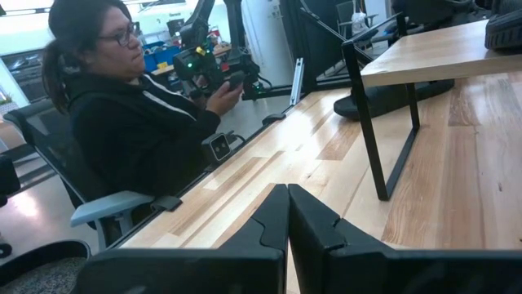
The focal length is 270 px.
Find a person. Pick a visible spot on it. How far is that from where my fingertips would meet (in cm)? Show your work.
Where the fingertips would meet: pixel (288, 193), depth ≈ 10.9 cm
Person: pixel (130, 122), depth ≈ 52.6 cm
Forward = object depth - fingertip depth = 52.6 - 10.9 = 41.7 cm
Right of the fingertips ≈ -27.3 cm
Down from the fingertips ≈ -6.9 cm
Straight-line distance = √(forward² + right² + down²) = √(41.7² + (-27.3)² + (-6.9)²) = 50.3 cm
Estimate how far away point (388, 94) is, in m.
0.536
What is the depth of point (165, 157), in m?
0.522
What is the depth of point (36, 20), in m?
2.661
